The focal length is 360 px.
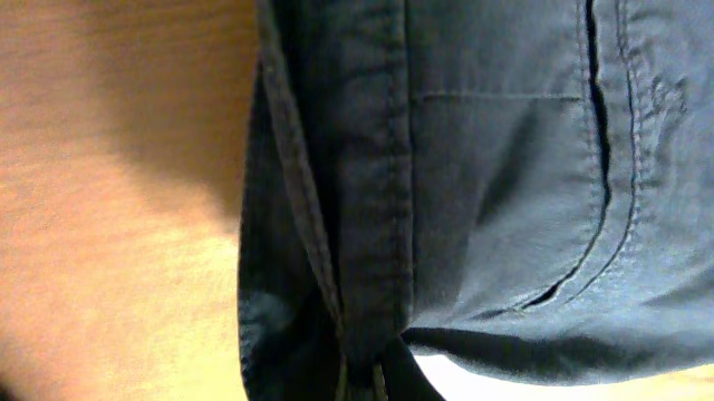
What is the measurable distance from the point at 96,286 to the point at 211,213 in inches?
1.60

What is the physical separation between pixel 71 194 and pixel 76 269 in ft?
0.076

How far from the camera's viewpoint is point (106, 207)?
0.094 m

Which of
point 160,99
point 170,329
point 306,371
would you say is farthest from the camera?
point 170,329

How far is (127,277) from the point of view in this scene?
103 mm

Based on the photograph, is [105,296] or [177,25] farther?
[105,296]

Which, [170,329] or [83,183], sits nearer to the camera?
[83,183]

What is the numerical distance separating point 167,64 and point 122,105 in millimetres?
15

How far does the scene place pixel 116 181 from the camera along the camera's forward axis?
0.300ft

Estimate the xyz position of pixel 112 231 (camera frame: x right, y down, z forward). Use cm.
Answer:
(-6.7, 0.8, 9.7)

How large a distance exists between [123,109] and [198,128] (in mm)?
17

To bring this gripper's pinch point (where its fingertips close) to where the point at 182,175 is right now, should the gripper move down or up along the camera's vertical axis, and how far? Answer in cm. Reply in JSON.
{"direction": "up", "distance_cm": 4.0}

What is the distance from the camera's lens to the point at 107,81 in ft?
0.269

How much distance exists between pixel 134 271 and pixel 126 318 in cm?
1.8

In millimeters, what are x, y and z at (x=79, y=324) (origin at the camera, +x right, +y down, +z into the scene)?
(-84, 37, 107)

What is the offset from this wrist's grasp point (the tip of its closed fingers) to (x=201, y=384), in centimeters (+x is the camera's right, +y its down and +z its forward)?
(-5.5, 3.1, 3.1)

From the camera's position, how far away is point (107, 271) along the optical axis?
0.101 metres

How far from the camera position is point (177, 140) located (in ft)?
0.296

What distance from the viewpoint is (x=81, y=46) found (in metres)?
0.078

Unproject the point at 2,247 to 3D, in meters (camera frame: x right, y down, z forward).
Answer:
(-0.092, 0.012, 0.093)

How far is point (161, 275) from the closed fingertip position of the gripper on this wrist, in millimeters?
59

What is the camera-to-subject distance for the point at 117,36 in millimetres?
79

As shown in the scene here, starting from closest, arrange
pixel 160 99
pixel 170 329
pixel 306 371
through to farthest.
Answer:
pixel 306 371, pixel 160 99, pixel 170 329

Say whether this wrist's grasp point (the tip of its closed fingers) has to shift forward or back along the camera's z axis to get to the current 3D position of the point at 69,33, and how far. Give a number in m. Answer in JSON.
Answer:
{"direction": "back", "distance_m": 0.018}

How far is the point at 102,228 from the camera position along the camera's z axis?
0.096m

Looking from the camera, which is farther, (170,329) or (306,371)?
(170,329)
